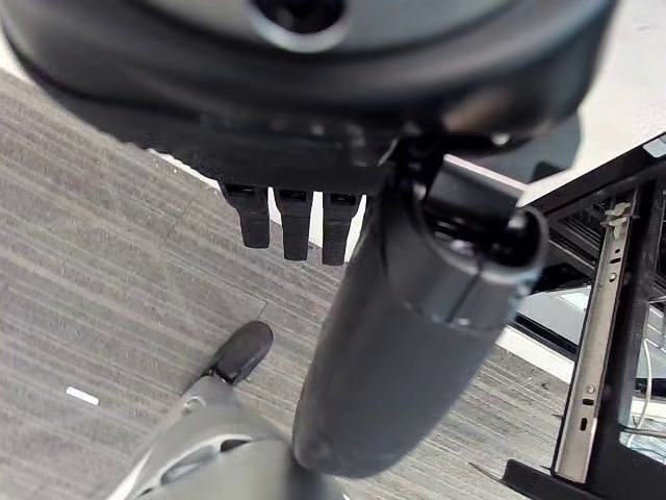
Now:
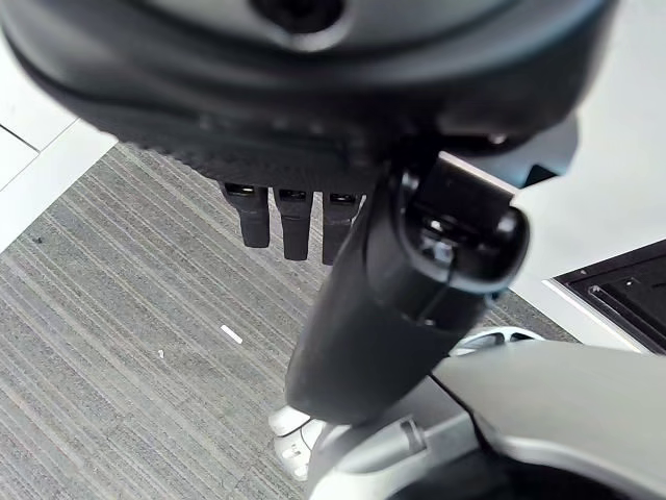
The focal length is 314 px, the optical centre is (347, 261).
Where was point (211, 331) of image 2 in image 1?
[55, 399]
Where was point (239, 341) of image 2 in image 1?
[95, 401]
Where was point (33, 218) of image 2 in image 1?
out of view
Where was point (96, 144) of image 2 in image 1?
out of view
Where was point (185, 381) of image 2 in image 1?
[34, 465]
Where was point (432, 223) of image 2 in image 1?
moved
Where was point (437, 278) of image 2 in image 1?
moved
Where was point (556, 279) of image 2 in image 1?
hidden
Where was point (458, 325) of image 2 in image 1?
on the gripper
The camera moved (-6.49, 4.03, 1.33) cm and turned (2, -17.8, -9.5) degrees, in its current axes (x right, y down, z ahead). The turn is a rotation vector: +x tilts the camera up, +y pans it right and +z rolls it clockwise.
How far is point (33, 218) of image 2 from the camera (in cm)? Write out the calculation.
Match in image 1: out of view, so can't triangulate
Estimated depth ≈ 62.7 cm
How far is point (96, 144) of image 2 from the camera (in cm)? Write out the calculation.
Match in image 1: out of view, so can't triangulate
Estimated depth ≈ 65.3 cm
